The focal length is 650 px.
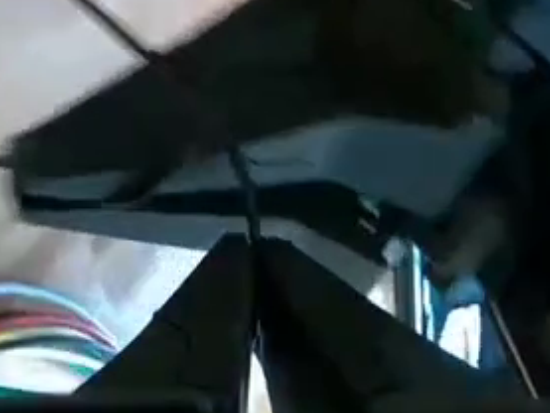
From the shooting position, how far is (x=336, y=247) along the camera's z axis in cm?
14.0

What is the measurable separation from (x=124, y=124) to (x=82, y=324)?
0.092 m

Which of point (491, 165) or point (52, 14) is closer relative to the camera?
point (491, 165)

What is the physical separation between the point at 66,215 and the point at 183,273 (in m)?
0.131

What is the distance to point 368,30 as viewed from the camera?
127mm

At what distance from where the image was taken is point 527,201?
0.138 meters

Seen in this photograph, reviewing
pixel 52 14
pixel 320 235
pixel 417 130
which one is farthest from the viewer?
pixel 52 14

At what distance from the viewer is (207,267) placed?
9.0 cm

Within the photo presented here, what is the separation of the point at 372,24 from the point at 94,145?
2.30 inches

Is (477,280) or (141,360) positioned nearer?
(141,360)

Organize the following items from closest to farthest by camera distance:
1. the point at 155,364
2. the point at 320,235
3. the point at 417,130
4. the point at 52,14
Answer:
the point at 155,364
the point at 417,130
the point at 320,235
the point at 52,14

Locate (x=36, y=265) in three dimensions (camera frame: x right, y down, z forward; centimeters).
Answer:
(-6.3, 1.6, 16.6)

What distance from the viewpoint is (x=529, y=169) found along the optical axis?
0.135 metres

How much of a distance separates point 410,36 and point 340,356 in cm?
7.3

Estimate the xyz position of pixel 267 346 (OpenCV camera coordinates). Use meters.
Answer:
(-0.001, 0.020, 0.094)

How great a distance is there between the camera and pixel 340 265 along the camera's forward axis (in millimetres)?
144

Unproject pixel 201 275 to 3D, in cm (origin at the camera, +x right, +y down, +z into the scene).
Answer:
(-1.0, 0.9, 8.7)

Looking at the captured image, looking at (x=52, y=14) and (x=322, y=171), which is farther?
(x=52, y=14)

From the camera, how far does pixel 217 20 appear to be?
0.133m

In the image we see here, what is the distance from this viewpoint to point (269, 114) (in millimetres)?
120

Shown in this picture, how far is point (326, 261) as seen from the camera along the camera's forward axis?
0.143m

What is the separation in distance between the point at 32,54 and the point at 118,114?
0.057 metres

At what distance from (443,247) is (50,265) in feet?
0.332
